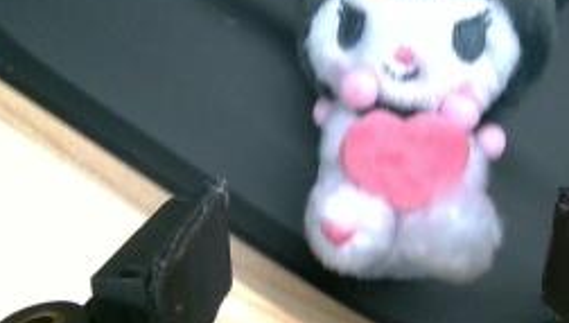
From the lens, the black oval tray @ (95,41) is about 0.177 meters away.
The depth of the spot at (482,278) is 0.158 meters.
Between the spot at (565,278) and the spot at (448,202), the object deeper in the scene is the spot at (448,202).
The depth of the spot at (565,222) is 0.089 meters.
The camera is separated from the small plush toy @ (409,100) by 0.124 meters.
